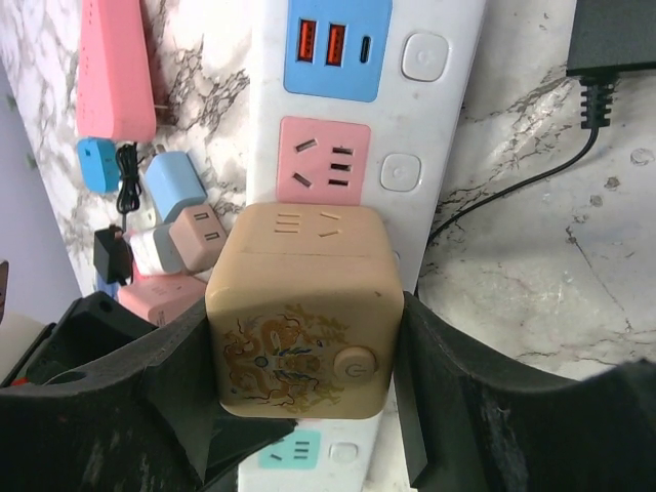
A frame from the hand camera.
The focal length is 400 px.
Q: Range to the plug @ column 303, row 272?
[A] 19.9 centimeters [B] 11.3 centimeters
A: [B] 11.3 centimeters
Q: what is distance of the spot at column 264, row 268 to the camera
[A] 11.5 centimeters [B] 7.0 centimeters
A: [A] 11.5 centimeters
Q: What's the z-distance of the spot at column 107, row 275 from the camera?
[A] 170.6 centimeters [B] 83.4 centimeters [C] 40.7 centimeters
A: [C] 40.7 centimeters
